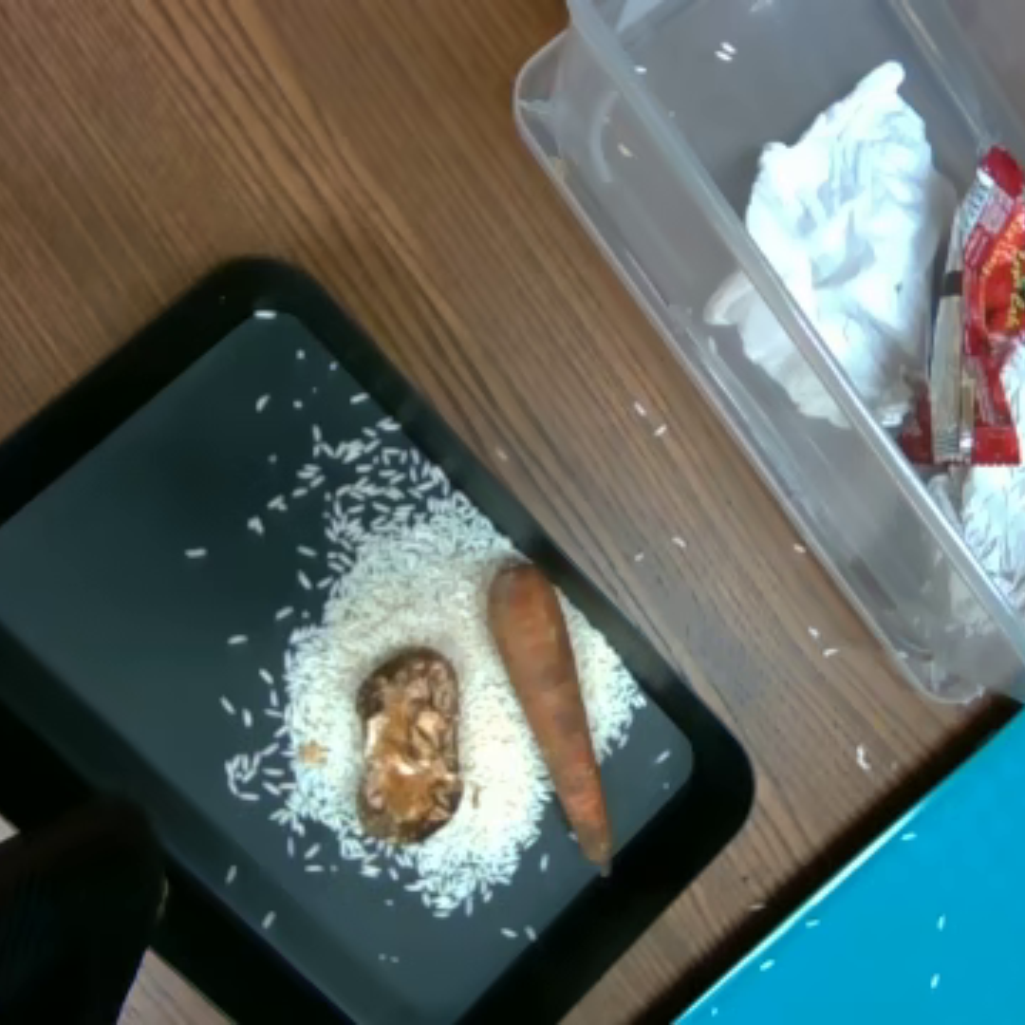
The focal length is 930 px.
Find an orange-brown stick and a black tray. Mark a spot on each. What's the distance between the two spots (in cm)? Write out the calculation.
Orange-brown stick: at (528, 624), depth: about 33.0 cm
Black tray: at (27, 624), depth: about 31.7 cm
Difference in the image plane: about 17.2 cm
Depth difference = 33.0 - 31.7 = 1.3 cm
Straight-line distance = sqrt(difference in the image plane^2 + depth difference^2) = sqrt(17.2^2 + 1.3^2) = 17.2 cm
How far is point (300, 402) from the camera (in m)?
0.337
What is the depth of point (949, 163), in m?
0.390
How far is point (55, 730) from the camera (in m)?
0.319
